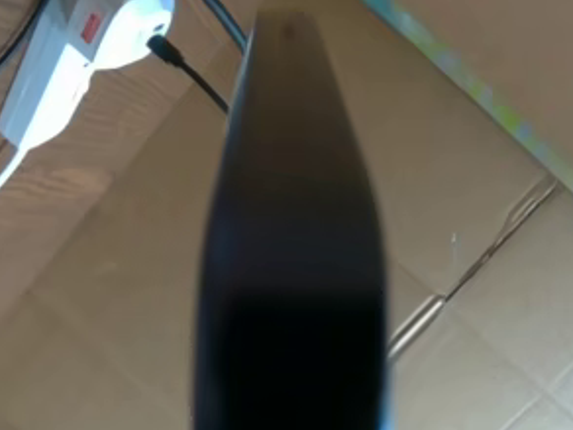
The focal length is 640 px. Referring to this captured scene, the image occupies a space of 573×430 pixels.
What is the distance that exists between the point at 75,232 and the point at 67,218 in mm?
95

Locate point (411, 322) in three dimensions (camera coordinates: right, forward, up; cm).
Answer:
(16.6, 86.3, -14.6)

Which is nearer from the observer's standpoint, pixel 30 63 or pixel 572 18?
pixel 30 63

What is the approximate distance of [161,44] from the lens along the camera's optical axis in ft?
1.35

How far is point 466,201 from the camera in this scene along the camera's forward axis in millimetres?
850

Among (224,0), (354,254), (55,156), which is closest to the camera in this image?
(354,254)

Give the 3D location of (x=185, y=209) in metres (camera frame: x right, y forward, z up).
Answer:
(-0.139, 0.864, 0.007)

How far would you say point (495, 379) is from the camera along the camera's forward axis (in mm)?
864

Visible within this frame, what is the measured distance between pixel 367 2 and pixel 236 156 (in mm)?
817

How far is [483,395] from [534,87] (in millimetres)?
415

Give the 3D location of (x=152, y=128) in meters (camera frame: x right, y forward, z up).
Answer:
(-0.175, 0.828, 0.110)

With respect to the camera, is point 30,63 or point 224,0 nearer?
point 30,63

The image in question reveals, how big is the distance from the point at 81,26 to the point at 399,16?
1.765 ft

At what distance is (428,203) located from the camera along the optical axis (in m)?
0.85

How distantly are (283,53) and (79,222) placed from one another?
0.81m

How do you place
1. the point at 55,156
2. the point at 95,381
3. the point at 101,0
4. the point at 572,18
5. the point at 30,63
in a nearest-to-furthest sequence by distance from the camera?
the point at 101,0 < the point at 30,63 < the point at 572,18 < the point at 55,156 < the point at 95,381

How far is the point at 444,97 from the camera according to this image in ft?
2.76

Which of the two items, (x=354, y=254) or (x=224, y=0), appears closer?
(x=354, y=254)

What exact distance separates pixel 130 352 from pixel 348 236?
34.54 inches

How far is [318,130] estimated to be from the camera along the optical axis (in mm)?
73

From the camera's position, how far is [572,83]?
617 mm

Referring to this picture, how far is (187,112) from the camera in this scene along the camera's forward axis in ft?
2.81

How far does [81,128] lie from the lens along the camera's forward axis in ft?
1.96
